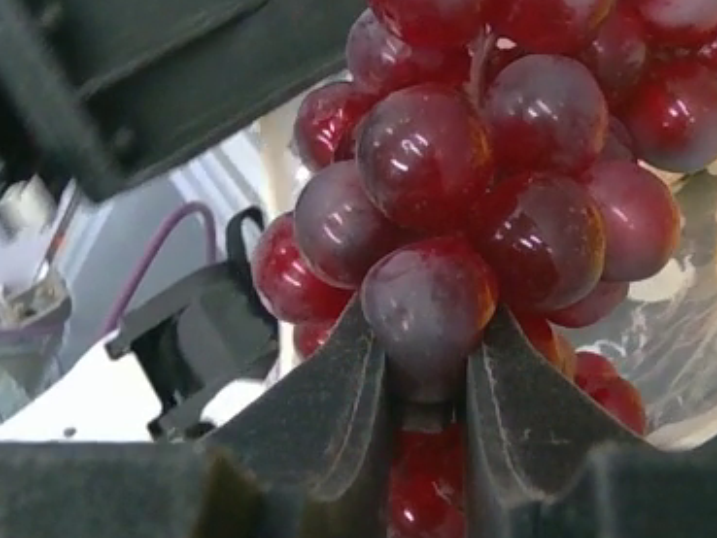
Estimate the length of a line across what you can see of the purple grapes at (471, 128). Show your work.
Real size ≈ 5.9 cm
Edges: (347, 73), (679, 221)
Apparent size = √((679 − 347)² + (221 − 73)²) = 363 px
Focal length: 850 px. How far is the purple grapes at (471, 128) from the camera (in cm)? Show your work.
Depth = focal length × real size ÷ apparent size = 850 × 5.9 ÷ 363 = 13.8 cm
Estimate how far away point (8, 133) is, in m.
0.169
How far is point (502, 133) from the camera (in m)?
0.127
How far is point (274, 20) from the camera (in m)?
0.192
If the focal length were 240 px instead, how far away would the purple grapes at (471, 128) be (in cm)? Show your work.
Depth = focal length × real size ÷ apparent size = 240 × 5.9 ÷ 363 = 3.9 cm
